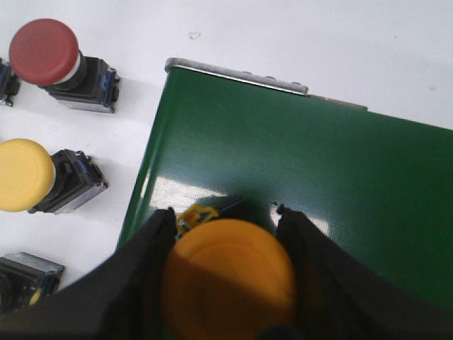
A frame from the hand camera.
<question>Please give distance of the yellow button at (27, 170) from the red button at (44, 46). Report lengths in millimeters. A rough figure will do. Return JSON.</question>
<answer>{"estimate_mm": 68}</answer>
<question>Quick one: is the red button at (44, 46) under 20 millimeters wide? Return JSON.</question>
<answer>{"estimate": false}</answer>
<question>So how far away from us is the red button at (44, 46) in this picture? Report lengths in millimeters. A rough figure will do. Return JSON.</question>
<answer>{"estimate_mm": 191}</answer>
